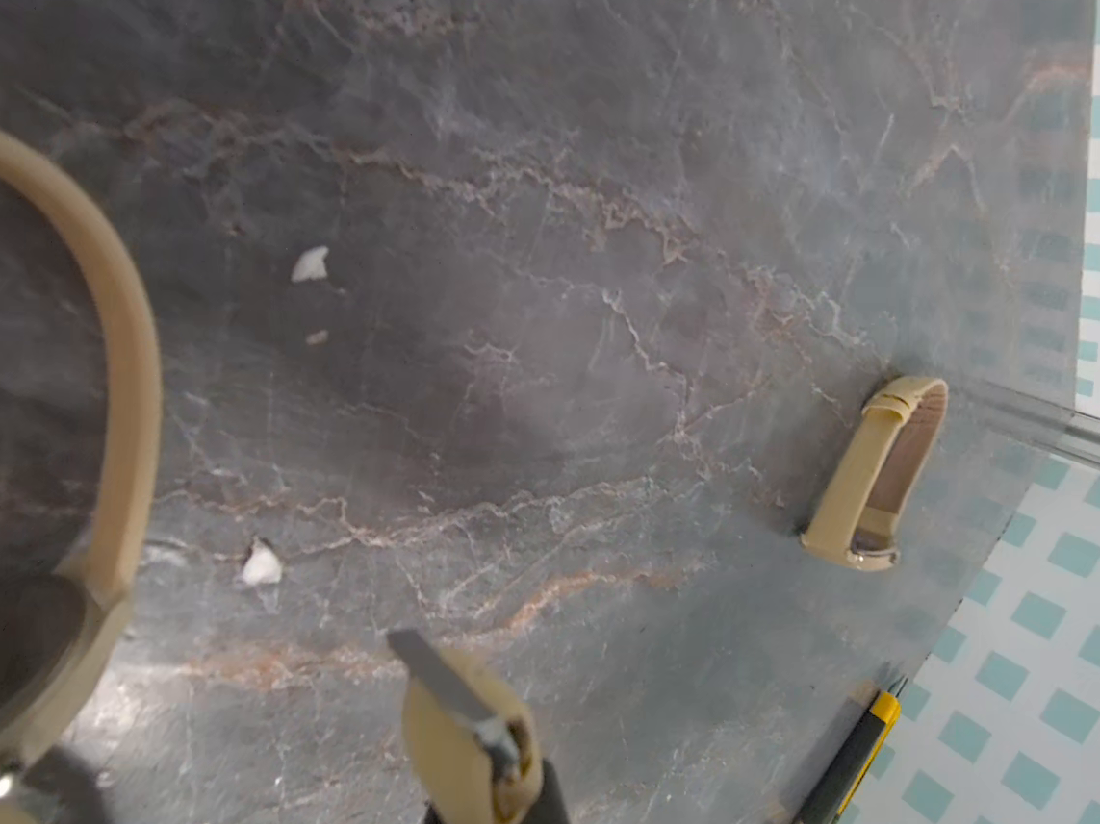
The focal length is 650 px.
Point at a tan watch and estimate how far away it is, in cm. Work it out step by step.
Position in the image: (848, 535)
Opposite edges: (843, 565), (905, 377)
Size in pixels = √((905 − 843)² + (565 − 377)²) = 198 px
True size ≈ 8.0 cm
Distance from the camera = focal length × true size / size in pixels = 650 × 8.0 / 198 = 26.3 cm
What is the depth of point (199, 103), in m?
0.092
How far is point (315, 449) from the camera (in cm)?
12.3
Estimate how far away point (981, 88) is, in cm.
23.0
